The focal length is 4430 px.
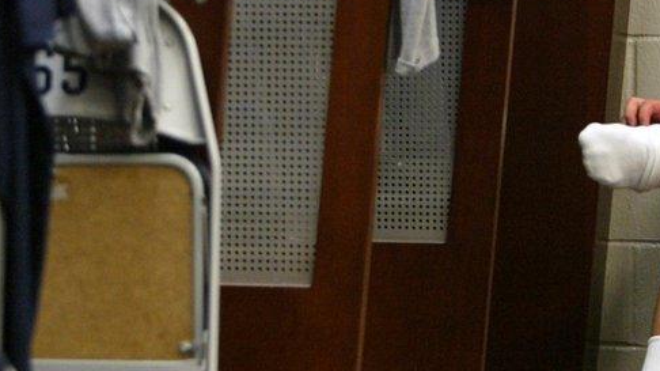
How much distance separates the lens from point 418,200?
7.83 meters

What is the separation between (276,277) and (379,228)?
3.27 feet

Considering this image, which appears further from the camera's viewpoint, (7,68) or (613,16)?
(613,16)

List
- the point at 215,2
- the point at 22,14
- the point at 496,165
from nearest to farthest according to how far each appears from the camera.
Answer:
the point at 22,14
the point at 215,2
the point at 496,165

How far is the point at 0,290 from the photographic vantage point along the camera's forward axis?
5549mm

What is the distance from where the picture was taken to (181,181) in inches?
241

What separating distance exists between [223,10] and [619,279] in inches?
104

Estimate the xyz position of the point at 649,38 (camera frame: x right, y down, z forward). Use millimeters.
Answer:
(648, -297, 8973)

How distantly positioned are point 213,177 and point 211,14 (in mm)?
477

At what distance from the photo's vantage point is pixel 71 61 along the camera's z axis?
5.96 metres

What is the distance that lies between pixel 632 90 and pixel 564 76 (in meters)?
0.36

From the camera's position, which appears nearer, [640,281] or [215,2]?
[215,2]

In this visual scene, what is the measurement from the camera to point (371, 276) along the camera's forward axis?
778cm

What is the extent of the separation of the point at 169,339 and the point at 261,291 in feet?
2.34

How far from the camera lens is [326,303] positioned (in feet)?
22.3

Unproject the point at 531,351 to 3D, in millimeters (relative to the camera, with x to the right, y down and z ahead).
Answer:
(396, 325, 8699)

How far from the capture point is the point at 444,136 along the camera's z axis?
7.81 metres

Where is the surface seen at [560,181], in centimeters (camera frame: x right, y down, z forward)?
(45, -1, 872)

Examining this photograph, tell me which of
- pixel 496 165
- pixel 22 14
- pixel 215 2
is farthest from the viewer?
pixel 496 165

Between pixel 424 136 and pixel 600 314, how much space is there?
1.29 metres

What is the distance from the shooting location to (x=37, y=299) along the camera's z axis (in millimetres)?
5658

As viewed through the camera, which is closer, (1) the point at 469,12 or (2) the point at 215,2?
(2) the point at 215,2

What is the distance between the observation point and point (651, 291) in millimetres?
8948
